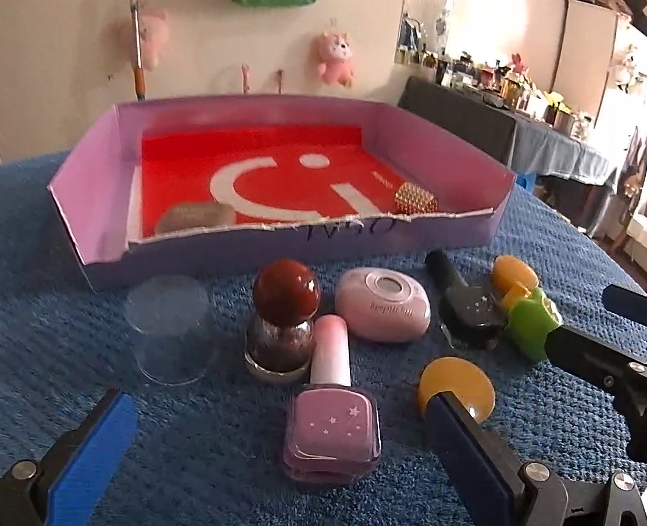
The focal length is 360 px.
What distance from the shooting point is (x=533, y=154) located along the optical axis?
119.9cm

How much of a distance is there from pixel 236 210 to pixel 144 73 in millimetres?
1225

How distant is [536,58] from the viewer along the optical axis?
1.772 meters

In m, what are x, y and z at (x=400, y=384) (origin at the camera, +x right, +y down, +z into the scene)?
(0.038, 0.057, 0.163)

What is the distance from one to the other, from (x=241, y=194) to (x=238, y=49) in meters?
1.224

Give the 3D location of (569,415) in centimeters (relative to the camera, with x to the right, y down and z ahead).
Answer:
(14.6, 8.2, 15.7)

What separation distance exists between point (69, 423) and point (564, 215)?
95.99 inches

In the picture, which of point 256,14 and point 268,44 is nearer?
point 256,14

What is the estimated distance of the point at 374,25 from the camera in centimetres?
134.7

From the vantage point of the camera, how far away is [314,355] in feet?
0.509

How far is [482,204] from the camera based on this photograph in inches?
11.82

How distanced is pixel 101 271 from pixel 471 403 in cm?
19.4

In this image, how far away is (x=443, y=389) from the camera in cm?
14.4

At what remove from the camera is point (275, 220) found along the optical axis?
0.878 feet

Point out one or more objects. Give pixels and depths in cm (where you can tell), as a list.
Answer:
- red-capped bottle (282, 323): 13.7 cm
- gold studded ball (415, 198): 28.8 cm
- purple tray (78, 213): 17.1 cm
- pink nail polish bottle (331, 425): 12.0 cm
- orange disc (459, 390)

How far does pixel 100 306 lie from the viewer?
170mm

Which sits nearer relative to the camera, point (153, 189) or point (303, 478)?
point (303, 478)

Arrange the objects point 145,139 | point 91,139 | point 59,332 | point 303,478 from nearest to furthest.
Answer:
point 303,478, point 59,332, point 91,139, point 145,139
